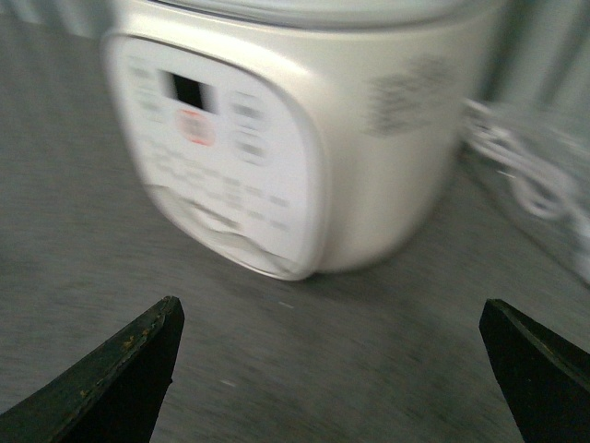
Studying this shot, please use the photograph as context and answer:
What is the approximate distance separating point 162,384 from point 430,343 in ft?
0.599

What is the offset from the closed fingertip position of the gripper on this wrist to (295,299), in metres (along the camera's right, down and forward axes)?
(-0.008, 0.028, 0.150)

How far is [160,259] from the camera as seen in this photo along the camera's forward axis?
0.277 m

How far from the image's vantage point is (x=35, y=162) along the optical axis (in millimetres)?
374

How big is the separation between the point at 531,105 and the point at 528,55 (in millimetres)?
43

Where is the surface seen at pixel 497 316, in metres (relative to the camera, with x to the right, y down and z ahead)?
(0.052, 0.023, 0.094)

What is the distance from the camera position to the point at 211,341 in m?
0.228

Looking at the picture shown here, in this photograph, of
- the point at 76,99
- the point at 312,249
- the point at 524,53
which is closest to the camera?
the point at 312,249

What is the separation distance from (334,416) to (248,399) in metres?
0.048

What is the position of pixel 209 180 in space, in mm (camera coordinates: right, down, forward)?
(-49, -26, 207)

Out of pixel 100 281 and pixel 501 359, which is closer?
pixel 501 359

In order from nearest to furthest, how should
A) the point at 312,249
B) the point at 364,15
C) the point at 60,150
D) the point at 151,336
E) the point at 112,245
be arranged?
the point at 151,336 < the point at 364,15 < the point at 312,249 < the point at 112,245 < the point at 60,150

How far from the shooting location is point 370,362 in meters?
0.218

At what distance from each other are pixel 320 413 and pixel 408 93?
0.167 m

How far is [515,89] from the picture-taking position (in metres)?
0.343

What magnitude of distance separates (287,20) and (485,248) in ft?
0.750

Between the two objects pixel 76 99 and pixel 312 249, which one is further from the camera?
pixel 76 99

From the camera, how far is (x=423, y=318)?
0.784 ft

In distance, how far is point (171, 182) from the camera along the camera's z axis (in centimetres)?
23.7

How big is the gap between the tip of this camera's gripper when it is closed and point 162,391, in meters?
0.046

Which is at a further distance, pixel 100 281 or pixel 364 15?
pixel 100 281

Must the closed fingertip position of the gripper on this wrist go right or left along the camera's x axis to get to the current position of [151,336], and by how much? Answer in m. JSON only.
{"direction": "left", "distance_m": 0.040}

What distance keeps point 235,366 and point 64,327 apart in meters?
0.117

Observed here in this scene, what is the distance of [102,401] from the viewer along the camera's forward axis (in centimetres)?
6.6

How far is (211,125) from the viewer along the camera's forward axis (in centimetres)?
18.0

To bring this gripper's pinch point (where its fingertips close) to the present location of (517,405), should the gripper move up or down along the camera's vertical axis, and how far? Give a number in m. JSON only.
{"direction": "down", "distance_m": 0.020}

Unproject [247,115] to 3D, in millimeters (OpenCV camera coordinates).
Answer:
(-21, -49, 163)
